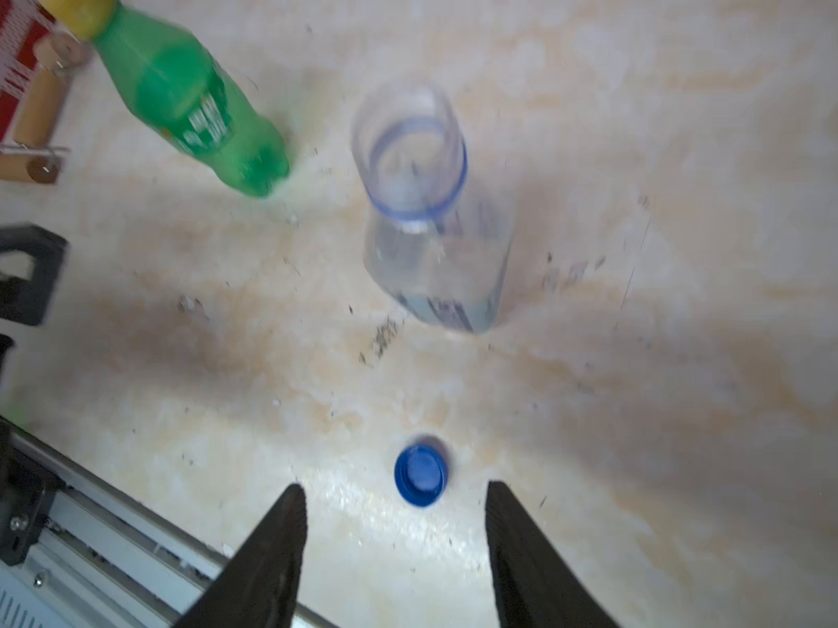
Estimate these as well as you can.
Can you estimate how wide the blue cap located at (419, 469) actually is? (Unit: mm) Approximately 33 mm.
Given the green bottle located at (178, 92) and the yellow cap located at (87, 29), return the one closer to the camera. The yellow cap.
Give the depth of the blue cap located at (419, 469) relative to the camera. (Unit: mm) Approximately 228 mm.
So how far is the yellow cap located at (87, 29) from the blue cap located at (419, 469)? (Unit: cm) Approximately 29.4 cm.
